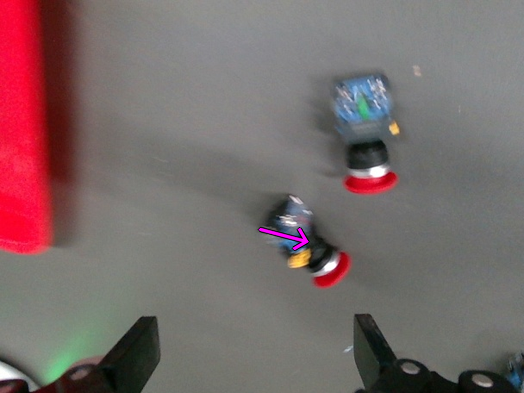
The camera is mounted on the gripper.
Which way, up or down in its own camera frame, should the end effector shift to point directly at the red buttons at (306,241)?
Up
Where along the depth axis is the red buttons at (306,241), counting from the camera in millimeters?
269 mm
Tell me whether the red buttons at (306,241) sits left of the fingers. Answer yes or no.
No
